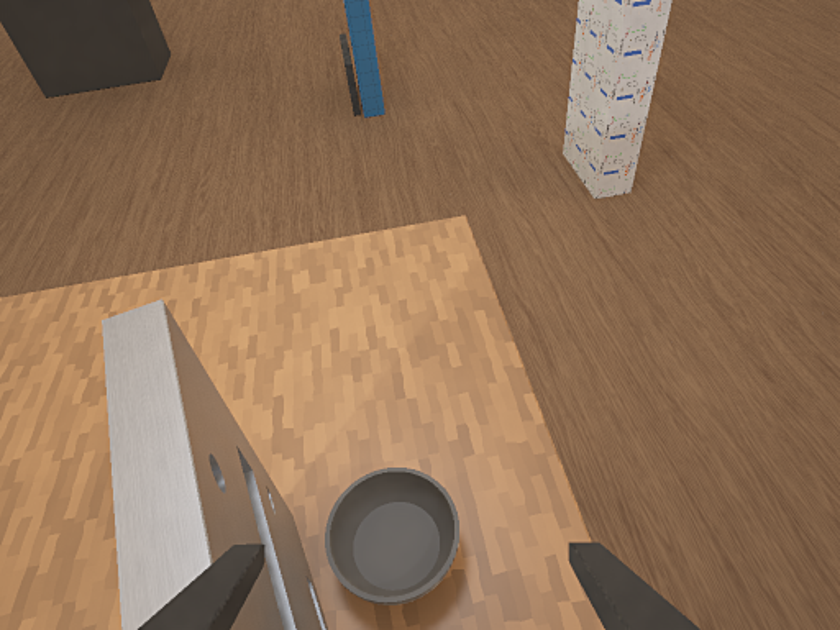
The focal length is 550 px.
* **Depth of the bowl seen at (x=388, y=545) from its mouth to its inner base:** 1 in
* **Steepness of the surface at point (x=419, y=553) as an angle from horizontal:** 0°
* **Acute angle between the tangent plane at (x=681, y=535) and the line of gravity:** 90°
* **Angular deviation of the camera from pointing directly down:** 44°
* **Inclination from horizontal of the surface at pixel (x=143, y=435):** 0°
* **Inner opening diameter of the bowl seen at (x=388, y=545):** 3 in
